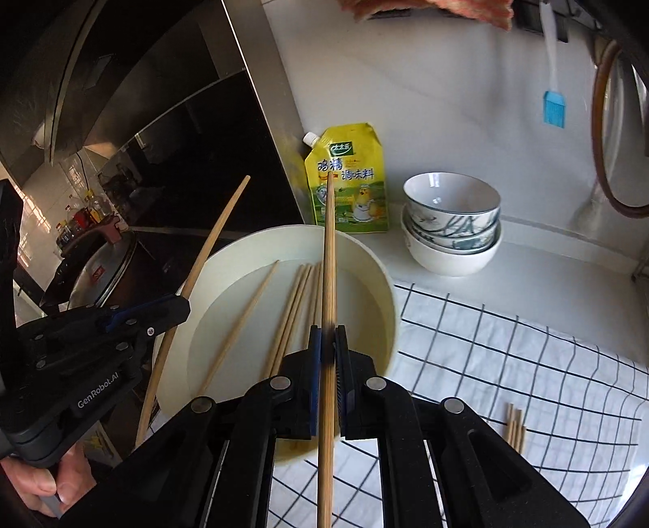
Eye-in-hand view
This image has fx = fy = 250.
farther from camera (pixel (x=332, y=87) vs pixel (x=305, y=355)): pixel (x=332, y=87)
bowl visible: true
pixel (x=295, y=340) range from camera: 266mm
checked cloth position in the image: (x=527, y=366)
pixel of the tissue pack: no tissue pack in this image
